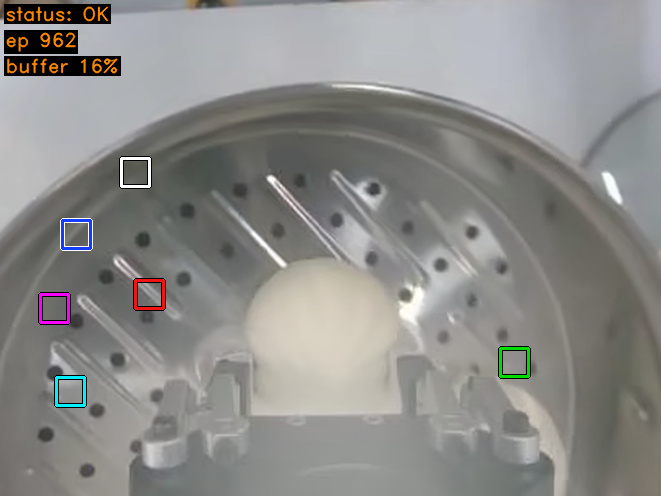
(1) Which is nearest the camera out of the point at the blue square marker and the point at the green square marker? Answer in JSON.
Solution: {"answer": "point at the blue square marker"}
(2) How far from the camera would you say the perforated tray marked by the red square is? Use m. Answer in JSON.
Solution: {"answer_m": 0.233}
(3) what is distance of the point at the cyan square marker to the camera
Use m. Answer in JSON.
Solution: {"answer_m": 0.230}
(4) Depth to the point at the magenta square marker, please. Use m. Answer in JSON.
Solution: {"answer_m": 0.222}
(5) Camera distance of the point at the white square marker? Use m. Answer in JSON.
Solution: {"answer_m": 0.220}
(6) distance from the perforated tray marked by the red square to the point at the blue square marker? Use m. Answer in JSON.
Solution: {"answer_m": 0.040}
